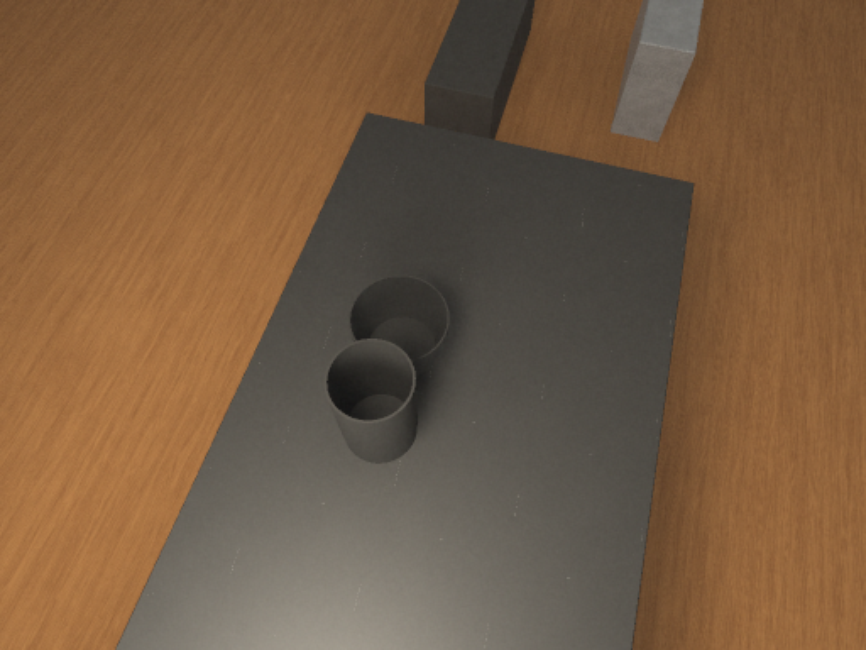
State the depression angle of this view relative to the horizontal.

62°

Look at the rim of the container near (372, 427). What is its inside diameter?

0.117 m

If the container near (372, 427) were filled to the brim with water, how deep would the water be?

0.194 m

